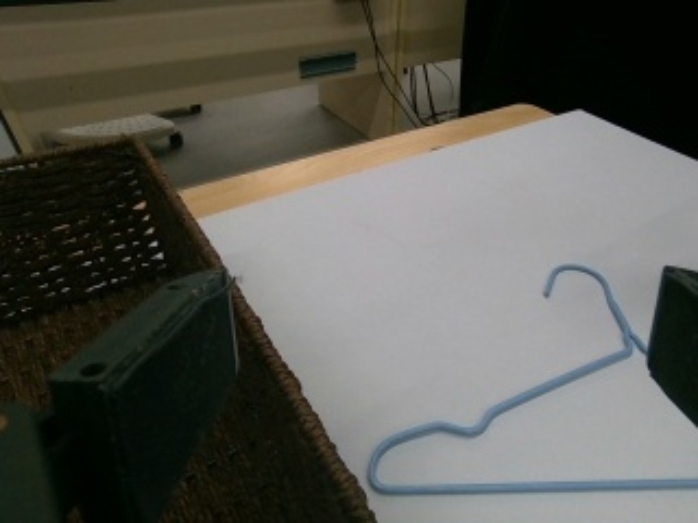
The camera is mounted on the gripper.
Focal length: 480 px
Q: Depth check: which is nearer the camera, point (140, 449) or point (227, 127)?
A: Point (140, 449).
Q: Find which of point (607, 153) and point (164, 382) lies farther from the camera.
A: Point (607, 153).
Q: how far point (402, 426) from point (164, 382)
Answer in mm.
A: 242 millimetres.
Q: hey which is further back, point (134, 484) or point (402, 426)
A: Point (402, 426).
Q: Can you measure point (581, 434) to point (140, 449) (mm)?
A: 288 millimetres.
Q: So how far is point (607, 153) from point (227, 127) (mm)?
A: 1687 millimetres.
